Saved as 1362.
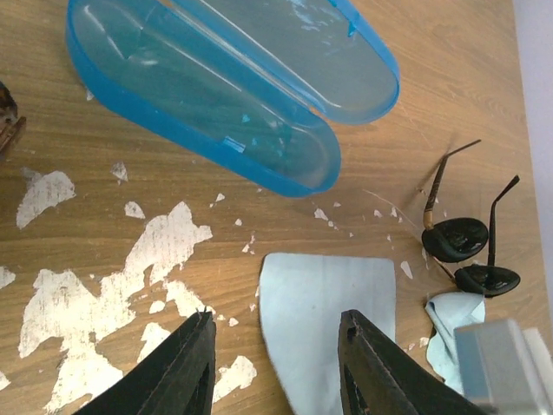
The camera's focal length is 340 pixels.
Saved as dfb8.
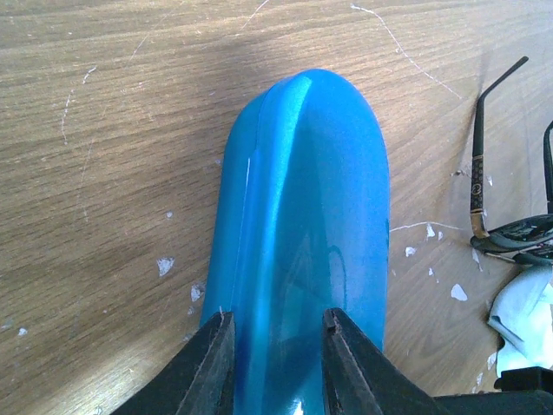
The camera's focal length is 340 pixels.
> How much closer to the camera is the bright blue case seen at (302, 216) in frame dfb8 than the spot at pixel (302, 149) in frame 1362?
13.0 centimetres
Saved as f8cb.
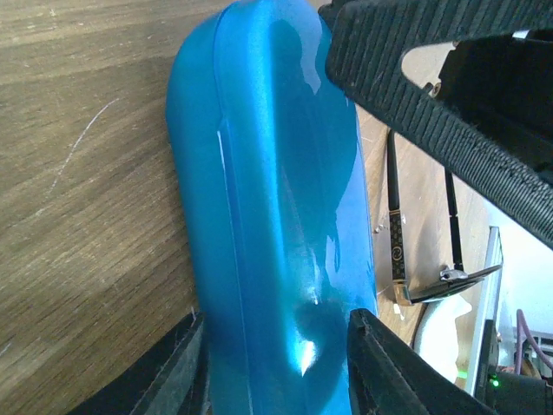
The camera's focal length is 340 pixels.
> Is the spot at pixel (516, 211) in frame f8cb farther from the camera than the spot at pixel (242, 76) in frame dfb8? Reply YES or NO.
NO
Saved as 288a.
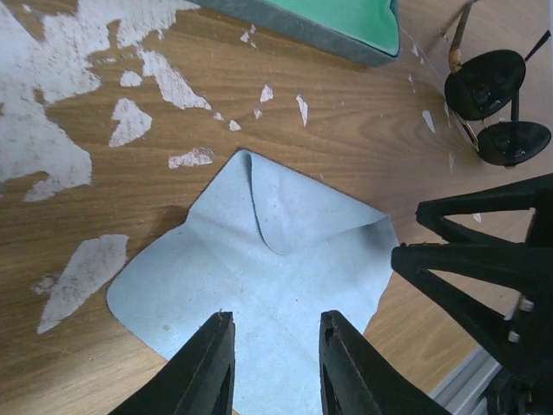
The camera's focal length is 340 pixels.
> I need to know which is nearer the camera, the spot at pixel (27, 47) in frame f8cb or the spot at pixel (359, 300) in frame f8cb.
the spot at pixel (27, 47) in frame f8cb
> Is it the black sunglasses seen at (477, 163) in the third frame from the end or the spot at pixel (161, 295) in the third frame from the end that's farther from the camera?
the black sunglasses seen at (477, 163) in the third frame from the end
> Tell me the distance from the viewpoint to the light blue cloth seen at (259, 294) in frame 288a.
15.5 centimetres
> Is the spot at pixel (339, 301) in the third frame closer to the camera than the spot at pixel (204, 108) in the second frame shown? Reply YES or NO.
YES
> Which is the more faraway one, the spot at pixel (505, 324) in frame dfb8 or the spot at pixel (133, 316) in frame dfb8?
the spot at pixel (505, 324) in frame dfb8
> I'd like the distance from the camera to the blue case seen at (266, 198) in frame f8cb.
8.0 centimetres
